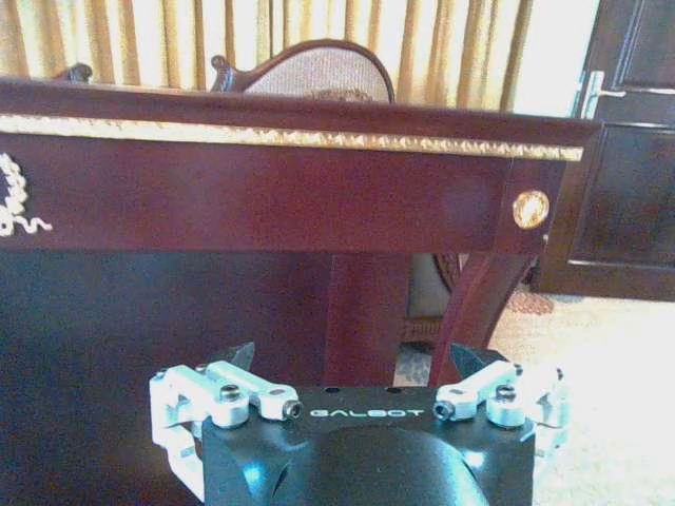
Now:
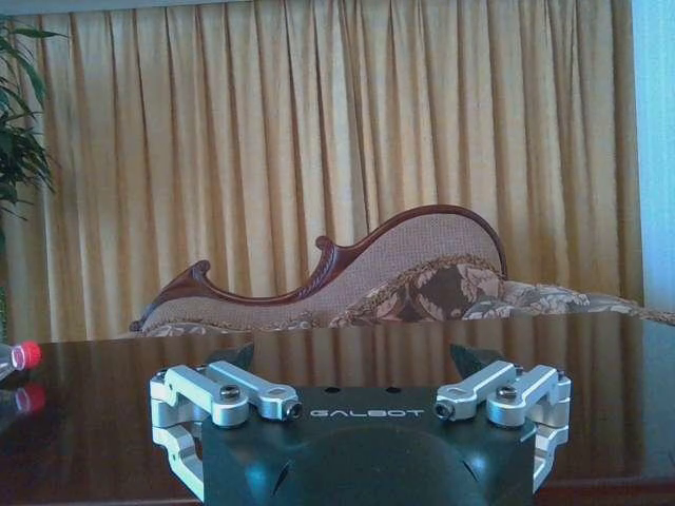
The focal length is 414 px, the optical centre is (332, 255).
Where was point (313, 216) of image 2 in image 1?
[212, 35]
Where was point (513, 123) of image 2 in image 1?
out of view
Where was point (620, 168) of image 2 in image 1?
[517, 37]
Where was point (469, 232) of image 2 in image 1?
[365, 72]
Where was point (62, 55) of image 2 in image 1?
out of view
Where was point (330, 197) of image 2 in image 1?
[233, 19]
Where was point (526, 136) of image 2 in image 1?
out of view
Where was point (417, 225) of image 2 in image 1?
[315, 56]
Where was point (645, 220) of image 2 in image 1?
[521, 88]
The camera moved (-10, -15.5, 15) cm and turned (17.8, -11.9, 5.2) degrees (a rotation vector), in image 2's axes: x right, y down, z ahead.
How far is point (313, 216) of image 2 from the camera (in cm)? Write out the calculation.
In image 1: (212, 35)
Lens distortion: small
With the camera's turn undone = (212, 35) rotated by (-17.8, 11.9, -5.2) degrees = (297, 192)
Disparity in y = 192 - 216 = -24 px
Pixels from centre = 192 - 255 = -63 px
Depth = (focal length * move down - pixels from centre * move ahead) / disparity = (414 * (-15.5) - (-63) * 15) / (-24) = (-6417 - (-945)) / (-24) = -5472 / (-24) = 228.0 cm
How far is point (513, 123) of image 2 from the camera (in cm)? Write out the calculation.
In image 1: out of view, so can't triangulate
Estimated depth ~ 230.9 cm
